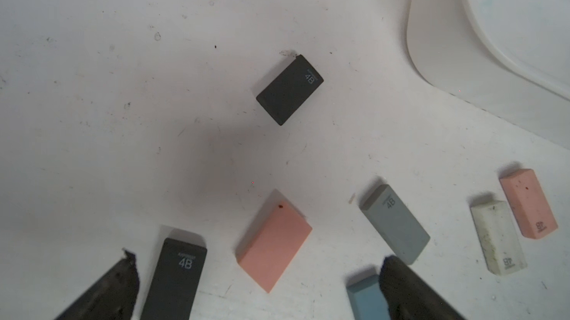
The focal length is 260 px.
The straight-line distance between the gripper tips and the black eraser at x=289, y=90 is 110 millimeters.
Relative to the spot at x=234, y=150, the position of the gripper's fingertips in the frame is lower.
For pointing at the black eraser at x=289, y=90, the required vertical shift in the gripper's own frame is up.
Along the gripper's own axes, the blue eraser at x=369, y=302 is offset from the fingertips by 70 millimeters to the right, 78 millimeters down and 34 millimeters forward.
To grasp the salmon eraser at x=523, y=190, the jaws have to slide right.
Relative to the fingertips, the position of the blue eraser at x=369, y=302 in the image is lower.
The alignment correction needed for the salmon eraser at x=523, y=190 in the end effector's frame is 205 millimeters to the right and 46 millimeters down.
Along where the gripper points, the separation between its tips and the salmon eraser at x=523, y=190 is 93 millimeters.
